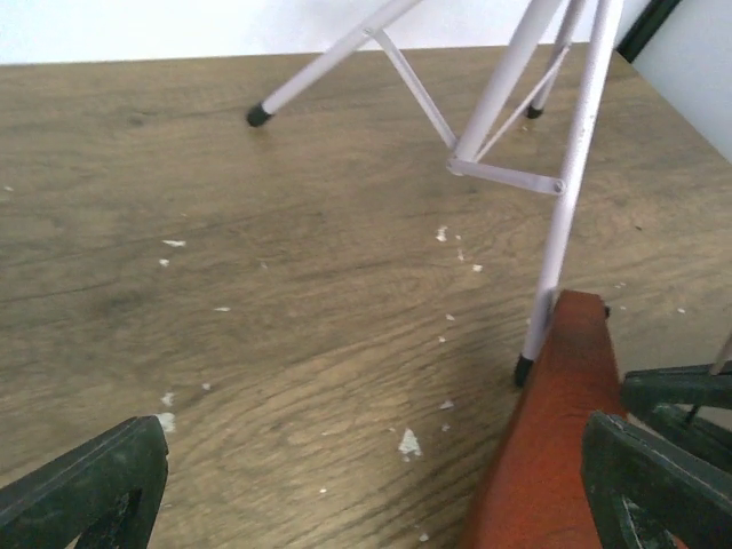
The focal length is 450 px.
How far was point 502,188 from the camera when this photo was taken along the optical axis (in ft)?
1.58

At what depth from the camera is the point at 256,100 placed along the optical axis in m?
0.47

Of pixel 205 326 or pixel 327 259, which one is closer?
pixel 205 326

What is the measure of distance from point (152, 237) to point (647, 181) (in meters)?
0.56

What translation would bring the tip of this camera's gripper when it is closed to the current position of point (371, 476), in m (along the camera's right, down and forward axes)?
(0.000, 0.097, 0.202)

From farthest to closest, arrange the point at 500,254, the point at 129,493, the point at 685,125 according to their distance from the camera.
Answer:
the point at 685,125 > the point at 500,254 > the point at 129,493

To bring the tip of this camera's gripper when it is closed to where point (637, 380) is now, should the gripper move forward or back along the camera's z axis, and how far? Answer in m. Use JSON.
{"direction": "forward", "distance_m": 0.114}

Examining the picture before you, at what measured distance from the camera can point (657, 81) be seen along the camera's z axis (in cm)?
73.9

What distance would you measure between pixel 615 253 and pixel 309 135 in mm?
342

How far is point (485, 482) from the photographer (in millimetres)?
241

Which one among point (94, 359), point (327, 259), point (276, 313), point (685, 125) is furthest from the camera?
point (685, 125)

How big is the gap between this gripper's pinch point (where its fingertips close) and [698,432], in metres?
0.19

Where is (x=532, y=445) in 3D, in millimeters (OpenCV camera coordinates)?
(85, 88, 235)

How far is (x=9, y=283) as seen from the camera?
309 mm

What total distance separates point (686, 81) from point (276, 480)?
0.82m

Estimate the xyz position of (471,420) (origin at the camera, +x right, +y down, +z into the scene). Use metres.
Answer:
(0.076, 0.106, 0.334)

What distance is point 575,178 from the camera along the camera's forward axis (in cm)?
29.0

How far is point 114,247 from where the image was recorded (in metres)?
0.34

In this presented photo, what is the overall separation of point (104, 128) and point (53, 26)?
10.8cm

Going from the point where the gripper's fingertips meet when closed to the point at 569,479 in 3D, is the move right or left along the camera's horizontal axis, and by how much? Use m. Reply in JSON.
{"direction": "right", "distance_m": 0.097}

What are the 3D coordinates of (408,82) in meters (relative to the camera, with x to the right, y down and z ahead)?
(0.033, -0.169, 0.386)

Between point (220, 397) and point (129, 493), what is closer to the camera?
point (129, 493)

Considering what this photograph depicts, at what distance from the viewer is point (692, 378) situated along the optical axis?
196 millimetres

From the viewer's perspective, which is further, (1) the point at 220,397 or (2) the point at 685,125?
(2) the point at 685,125

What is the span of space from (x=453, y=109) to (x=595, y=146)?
19.1 cm

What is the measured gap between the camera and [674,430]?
201mm

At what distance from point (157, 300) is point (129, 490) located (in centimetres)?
27.1
